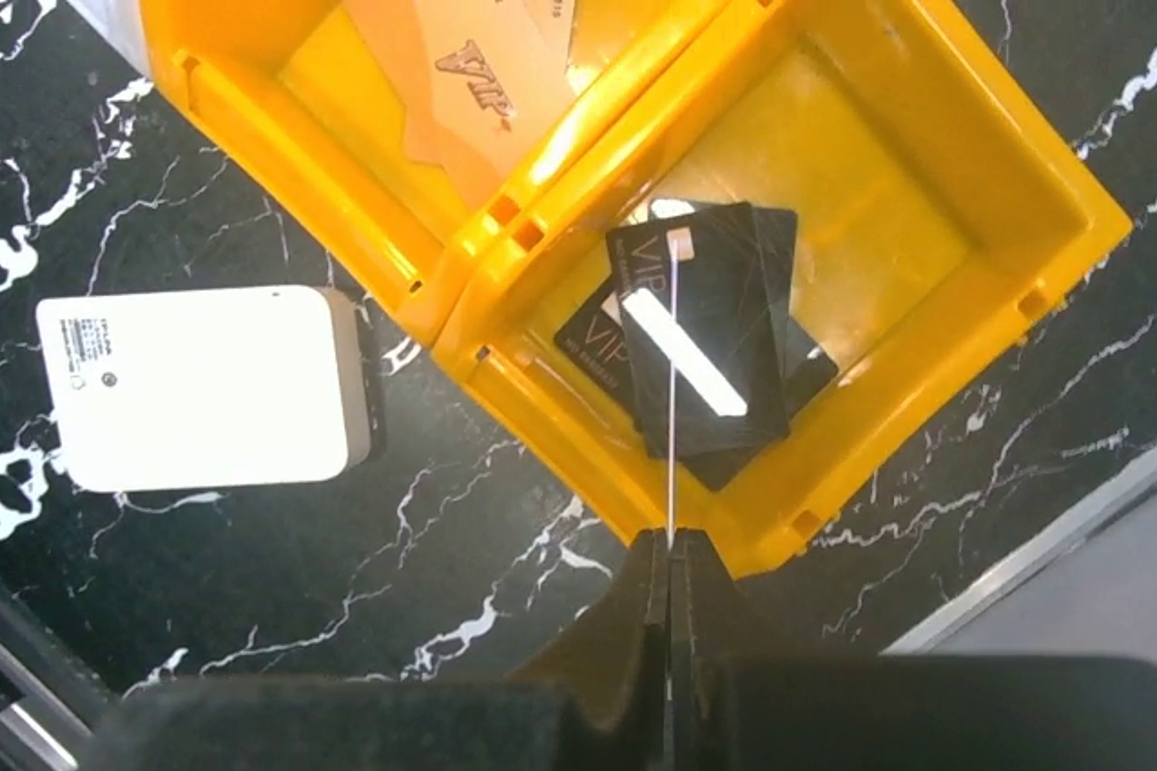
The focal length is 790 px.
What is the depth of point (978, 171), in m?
0.25
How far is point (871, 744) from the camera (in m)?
0.03
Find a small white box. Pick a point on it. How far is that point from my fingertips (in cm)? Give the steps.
Where the fingertips would meet: pixel (641, 536), depth ≈ 14.9 cm
Small white box: pixel (209, 389), depth ≈ 27.7 cm
Forward = object depth − fingertip depth = 27.7 − 14.9 = 12.8 cm
Right of the fingertips ≈ -16.0 cm
Down from the fingertips ≈ -3.7 cm
Straight-line distance = √(forward² + right² + down²) = √(12.8² + (-16.0)² + (-3.7)²) = 20.8 cm
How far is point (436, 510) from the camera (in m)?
0.31
